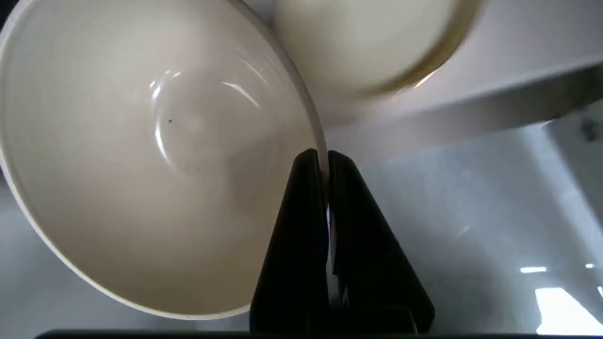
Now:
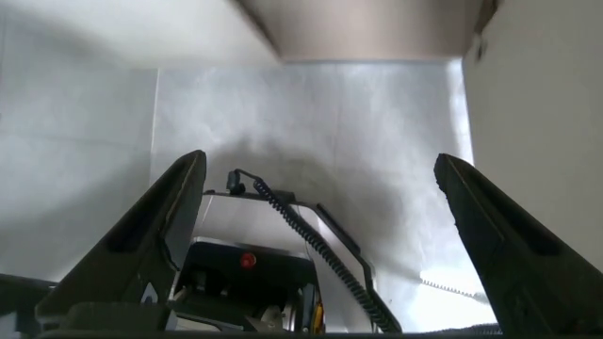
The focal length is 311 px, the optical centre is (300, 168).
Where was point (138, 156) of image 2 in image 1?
hidden
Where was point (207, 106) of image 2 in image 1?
hidden
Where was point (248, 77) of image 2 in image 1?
hidden
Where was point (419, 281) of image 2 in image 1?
out of view
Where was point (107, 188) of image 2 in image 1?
out of view
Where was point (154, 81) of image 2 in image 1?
hidden
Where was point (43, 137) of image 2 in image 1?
out of view
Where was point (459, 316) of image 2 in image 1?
out of view
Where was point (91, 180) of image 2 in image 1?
out of view
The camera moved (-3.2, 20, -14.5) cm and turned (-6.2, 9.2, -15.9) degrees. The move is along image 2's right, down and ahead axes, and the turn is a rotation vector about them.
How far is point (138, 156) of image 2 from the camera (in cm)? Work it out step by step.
Same point in image 1: hidden, so can't triangulate
Estimated depth: about 86.9 cm
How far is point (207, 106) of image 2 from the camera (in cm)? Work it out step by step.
Same point in image 1: hidden, so can't triangulate
Estimated depth: about 86.9 cm
